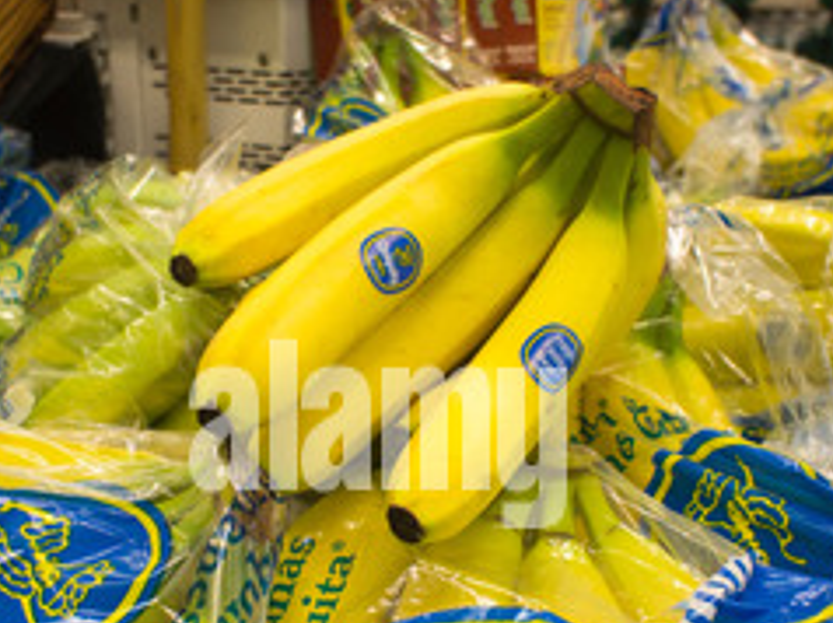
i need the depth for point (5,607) approximately 34.9 centimetres
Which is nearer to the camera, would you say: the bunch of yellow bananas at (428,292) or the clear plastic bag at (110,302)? the bunch of yellow bananas
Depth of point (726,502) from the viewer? approximately 42.4 centimetres
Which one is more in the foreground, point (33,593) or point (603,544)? point (33,593)
